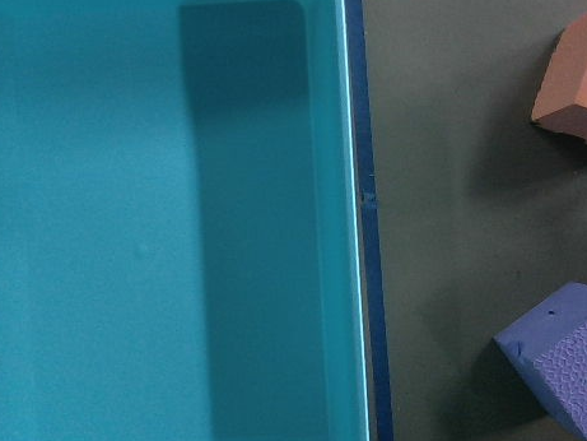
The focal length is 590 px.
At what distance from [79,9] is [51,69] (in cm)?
4.1

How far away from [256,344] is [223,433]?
59 millimetres

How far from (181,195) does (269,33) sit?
114 millimetres

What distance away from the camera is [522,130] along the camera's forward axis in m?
0.371

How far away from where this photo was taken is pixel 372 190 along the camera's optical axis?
1.210 feet

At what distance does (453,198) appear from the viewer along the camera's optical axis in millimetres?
370

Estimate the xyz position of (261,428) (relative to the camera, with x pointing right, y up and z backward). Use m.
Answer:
(-0.020, -0.129, -0.368)

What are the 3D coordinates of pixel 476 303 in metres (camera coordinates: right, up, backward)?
(0.113, -0.051, -0.371)

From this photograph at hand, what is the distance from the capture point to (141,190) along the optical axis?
364 millimetres

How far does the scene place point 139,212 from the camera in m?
0.364

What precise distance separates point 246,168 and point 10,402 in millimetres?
207

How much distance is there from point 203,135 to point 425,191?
142mm

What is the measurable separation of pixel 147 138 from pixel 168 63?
48 mm

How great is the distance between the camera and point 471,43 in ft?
1.211

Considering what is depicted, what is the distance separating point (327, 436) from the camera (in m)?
0.369

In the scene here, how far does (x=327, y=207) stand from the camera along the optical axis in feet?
1.088

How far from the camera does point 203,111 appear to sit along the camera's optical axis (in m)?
0.364

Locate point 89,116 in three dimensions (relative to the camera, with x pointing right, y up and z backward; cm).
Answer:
(-12.6, 6.4, -36.2)
